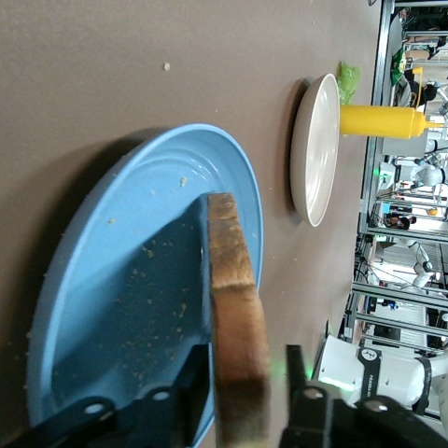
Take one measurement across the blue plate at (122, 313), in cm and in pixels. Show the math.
Real span ≈ 17.2 cm
Opposite edges: (29, 411), (244, 154)
Span in the image = sqrt((244 - 29)^2 + (411 - 154)^2) = 335 px
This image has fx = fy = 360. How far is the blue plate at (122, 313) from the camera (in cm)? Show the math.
Distance from the camera = focal length * real span / span in the image = 360 * 17.2 / 335 = 18.5 cm
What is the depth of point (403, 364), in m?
0.85
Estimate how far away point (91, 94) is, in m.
0.15
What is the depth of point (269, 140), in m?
0.36
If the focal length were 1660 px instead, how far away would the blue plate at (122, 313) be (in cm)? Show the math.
Distance from the camera = focal length * real span / span in the image = 1660 * 17.2 / 335 = 85.2 cm
